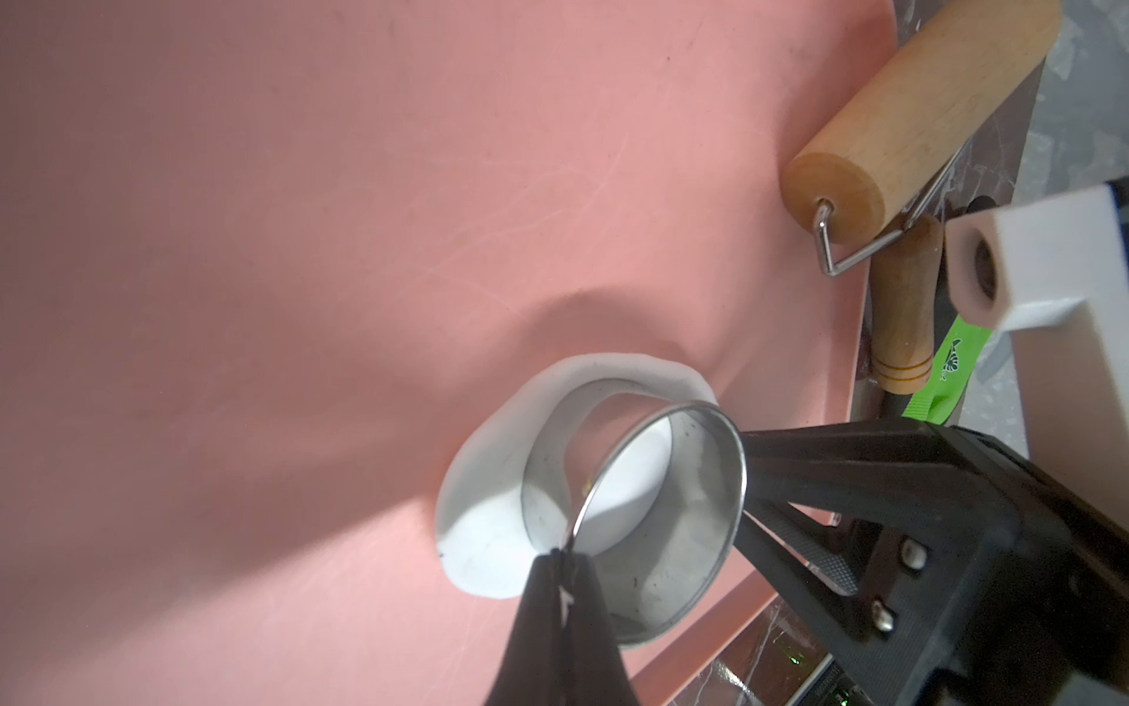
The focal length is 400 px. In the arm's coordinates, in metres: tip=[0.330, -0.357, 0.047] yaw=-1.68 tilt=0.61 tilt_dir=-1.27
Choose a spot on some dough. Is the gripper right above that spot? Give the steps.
Dough: at (482, 538)
Going straight down, the gripper lands at: (517, 521)
Offset right in the image ≈ -0.010 m
Offset up in the image ≈ -0.005 m
Image right, in the arm's axes = (cos(yaw), sin(yaw)) = (cos(-1.68), sin(-1.68)) = (-0.109, -0.994)
Image up, in the arm's axes = (-sin(yaw), cos(yaw)) = (0.994, -0.109)
Move = offset right × image right + offset up × image up = -0.010 × (-0.109, -0.994) + (-0.005) × (0.994, -0.109) = (-0.004, 0.010) m
Goal = tip + move = (0.330, -0.357) + (-0.004, 0.010) = (0.326, -0.347) m
Length of the move = √((-0.004)² + 0.010²) = 0.011 m
Lined up (within 0.02 m)? 0.011 < 0.02, so yes
